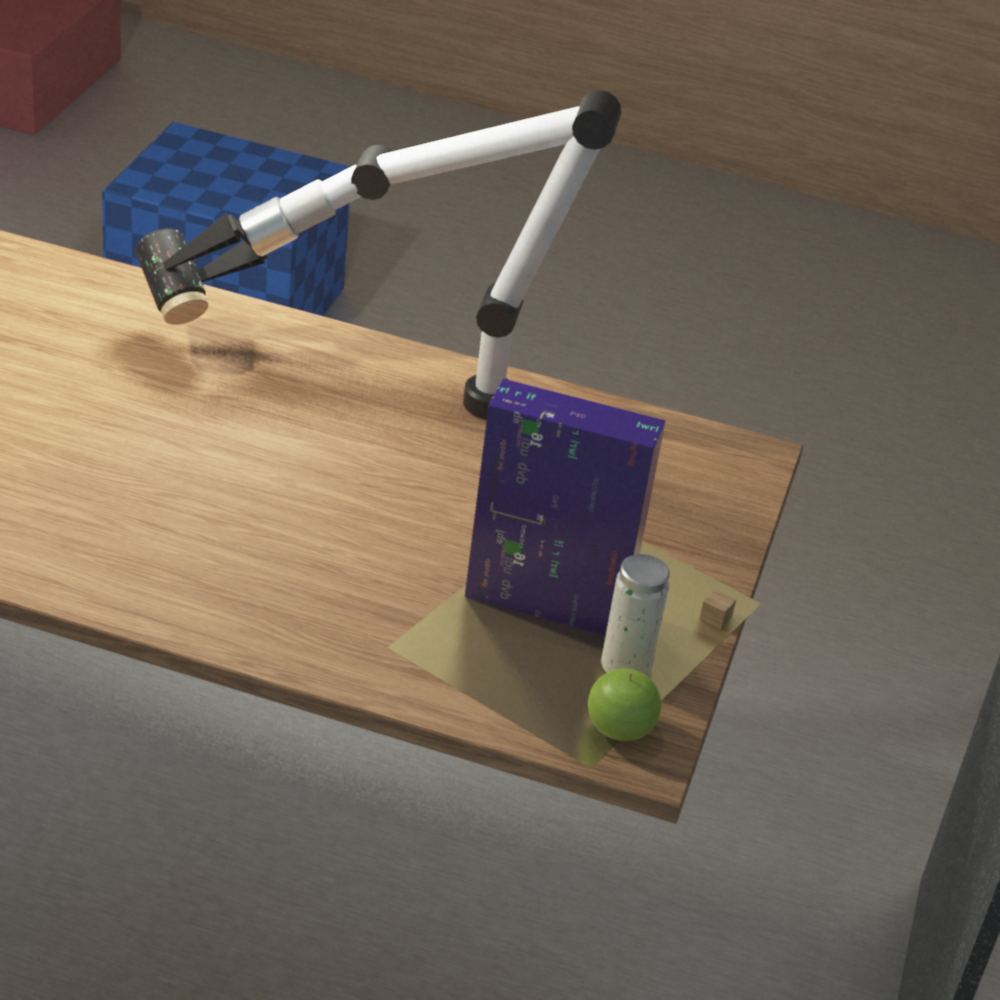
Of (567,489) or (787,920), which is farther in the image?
(787,920)

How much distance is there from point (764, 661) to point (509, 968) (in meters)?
0.838

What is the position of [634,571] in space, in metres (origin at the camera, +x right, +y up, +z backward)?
(0.150, -0.080, -2.243)

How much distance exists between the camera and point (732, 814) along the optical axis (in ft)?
10.520

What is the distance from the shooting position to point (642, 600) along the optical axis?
223.9 cm

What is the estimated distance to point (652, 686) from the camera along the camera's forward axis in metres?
2.222

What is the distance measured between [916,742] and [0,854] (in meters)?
1.503

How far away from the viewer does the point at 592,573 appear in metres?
2.332

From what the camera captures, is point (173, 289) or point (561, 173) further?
point (173, 289)

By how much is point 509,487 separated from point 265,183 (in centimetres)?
189.8

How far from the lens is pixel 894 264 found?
4.631 metres

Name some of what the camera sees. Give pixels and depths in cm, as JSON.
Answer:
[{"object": "jar", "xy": [636, 614], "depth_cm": 225.2}, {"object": "box", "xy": [559, 503], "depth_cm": 228.7}]

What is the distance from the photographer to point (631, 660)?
229.4cm

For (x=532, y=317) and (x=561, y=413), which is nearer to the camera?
(x=561, y=413)

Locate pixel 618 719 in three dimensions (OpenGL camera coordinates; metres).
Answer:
(0.130, -0.241, -2.200)

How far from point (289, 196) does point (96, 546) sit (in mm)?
561

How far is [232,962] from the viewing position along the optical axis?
287.4 centimetres

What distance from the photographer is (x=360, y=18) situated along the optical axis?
16.403 ft
